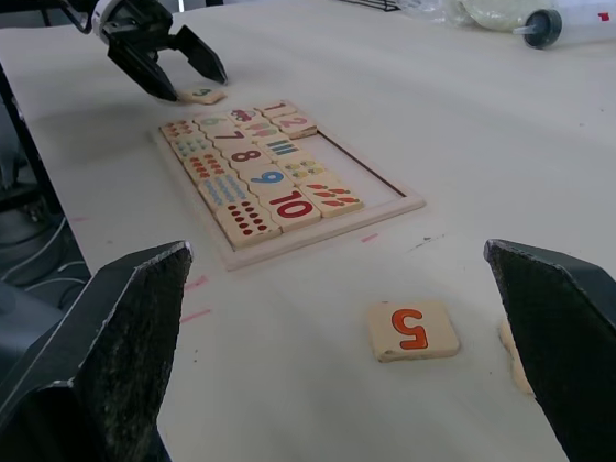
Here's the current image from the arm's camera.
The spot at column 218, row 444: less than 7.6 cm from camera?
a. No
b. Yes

a. No

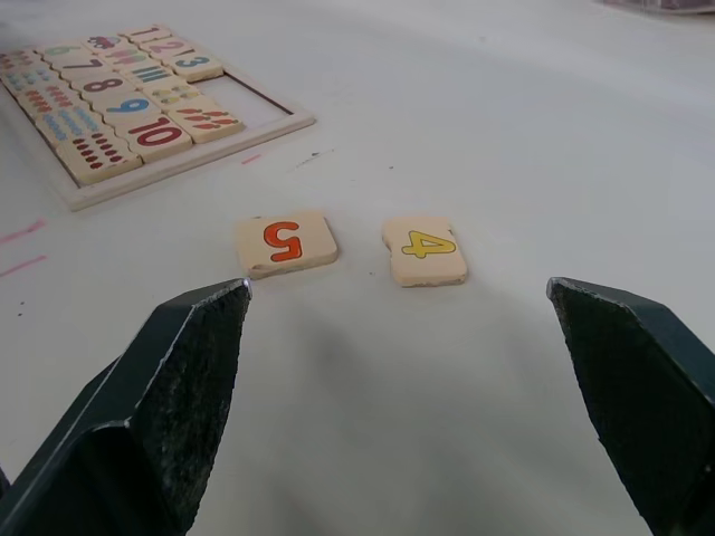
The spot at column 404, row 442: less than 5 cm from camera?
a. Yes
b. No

b. No

